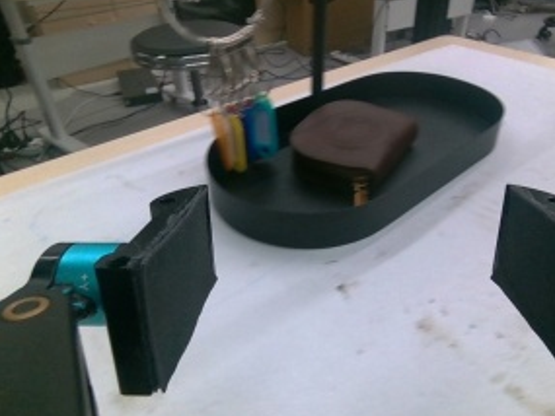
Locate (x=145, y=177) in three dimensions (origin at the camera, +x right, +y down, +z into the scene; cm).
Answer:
(-10.8, -2.5, 35.9)

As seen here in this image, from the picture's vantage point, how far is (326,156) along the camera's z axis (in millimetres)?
318

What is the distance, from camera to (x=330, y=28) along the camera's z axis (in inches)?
100.66

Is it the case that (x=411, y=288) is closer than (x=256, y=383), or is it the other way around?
(x=256, y=383)

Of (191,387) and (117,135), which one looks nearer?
(191,387)

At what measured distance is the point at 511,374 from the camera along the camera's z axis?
0.637ft

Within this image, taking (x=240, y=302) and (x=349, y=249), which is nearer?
(x=240, y=302)

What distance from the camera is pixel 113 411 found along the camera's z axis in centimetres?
19.8

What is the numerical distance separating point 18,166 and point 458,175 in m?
1.684

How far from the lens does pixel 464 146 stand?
319 millimetres

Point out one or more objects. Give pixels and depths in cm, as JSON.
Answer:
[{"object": "tray", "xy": [450, 160], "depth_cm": 31.2}]

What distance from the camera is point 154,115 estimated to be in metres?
1.985

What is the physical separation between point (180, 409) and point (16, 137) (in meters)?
1.895

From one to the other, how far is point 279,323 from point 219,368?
0.039 meters

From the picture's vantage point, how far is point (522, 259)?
0.092 m

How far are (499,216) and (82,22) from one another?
179.5 centimetres

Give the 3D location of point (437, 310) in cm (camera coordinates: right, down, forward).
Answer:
(8.9, 5.7, 22.9)

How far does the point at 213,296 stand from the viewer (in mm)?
250
